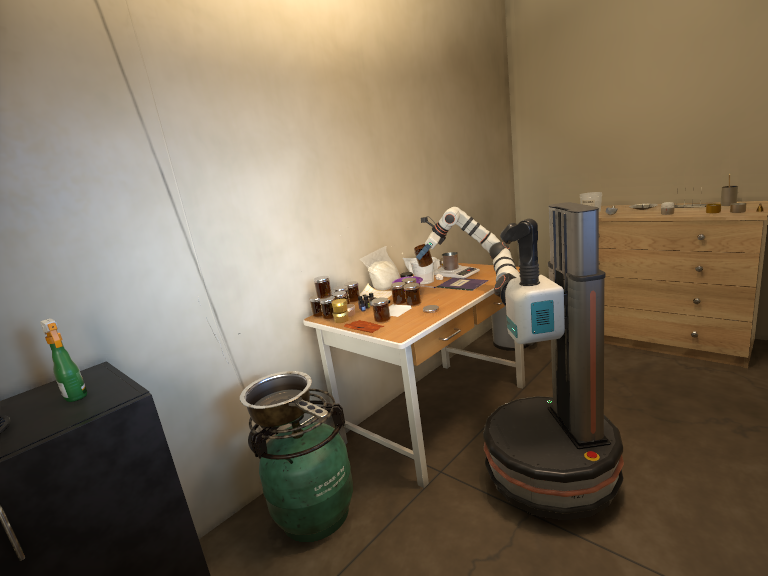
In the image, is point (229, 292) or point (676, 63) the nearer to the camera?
point (229, 292)

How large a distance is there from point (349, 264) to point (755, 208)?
2.096 m

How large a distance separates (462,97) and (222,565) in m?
2.699

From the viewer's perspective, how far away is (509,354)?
2827mm

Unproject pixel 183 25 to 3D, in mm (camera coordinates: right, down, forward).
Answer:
(-686, -898, 1484)

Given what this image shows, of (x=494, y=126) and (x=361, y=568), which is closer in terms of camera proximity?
(x=361, y=568)

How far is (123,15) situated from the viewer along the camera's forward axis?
4.441ft

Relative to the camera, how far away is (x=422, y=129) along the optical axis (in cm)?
246.0

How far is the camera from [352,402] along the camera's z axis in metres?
2.258

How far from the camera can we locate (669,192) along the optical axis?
265.9cm

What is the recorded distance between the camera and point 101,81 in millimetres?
1328

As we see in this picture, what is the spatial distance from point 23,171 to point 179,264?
19.64 inches

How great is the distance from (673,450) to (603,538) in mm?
603

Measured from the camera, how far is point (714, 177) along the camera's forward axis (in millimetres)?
2492

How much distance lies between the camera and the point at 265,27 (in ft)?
5.591

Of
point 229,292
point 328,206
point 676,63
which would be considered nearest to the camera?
point 229,292

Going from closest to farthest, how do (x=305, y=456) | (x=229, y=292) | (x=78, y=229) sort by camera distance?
(x=78, y=229)
(x=305, y=456)
(x=229, y=292)

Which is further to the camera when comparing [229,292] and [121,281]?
[229,292]

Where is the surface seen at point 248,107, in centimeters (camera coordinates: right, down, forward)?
(-52.6, -70.1, 168.4)

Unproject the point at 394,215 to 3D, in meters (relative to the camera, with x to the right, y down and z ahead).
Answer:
(0.057, -0.394, 2.357)

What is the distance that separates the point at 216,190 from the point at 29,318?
707mm

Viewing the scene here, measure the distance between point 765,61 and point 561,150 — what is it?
108.8 cm

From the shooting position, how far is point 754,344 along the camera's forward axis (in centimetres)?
252.8
